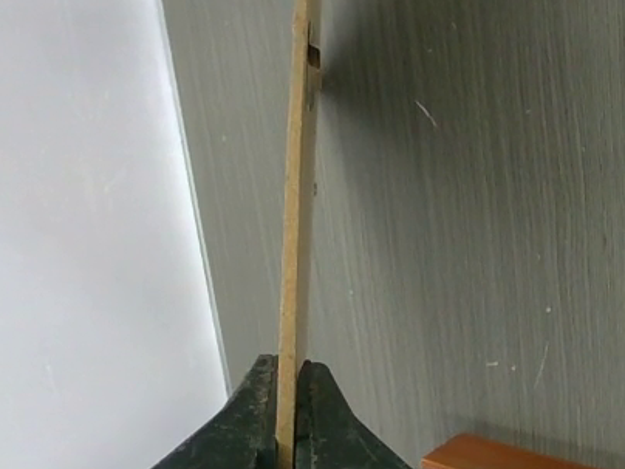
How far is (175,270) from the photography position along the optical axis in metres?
0.77

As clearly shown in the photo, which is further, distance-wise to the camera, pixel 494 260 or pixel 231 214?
pixel 231 214

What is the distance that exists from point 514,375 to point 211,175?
0.38 metres

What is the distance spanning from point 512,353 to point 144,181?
1.446ft

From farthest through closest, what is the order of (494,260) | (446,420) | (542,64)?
(446,420), (494,260), (542,64)

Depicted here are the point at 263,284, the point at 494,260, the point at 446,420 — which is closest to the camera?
the point at 494,260

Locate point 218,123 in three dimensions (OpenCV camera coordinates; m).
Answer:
(-0.093, -0.110, 0.675)

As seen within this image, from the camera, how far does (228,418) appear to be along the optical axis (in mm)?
101

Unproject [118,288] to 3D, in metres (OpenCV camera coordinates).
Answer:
(-0.211, 0.059, 0.718)

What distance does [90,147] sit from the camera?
0.69 meters

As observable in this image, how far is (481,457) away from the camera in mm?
477

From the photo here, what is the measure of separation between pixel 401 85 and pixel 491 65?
76 millimetres

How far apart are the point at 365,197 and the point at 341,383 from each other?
0.616ft

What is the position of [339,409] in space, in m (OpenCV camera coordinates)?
(0.004, 0.028, 0.107)

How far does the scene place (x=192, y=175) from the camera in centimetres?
73.4

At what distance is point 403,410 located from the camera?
569 mm

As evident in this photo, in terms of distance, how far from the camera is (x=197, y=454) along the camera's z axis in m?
0.09

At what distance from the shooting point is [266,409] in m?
0.11

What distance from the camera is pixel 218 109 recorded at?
2.196 ft

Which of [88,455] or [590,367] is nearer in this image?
[590,367]

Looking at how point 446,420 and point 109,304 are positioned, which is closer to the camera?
point 446,420

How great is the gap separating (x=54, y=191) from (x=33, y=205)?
2.6 cm

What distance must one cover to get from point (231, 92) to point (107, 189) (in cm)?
17.5
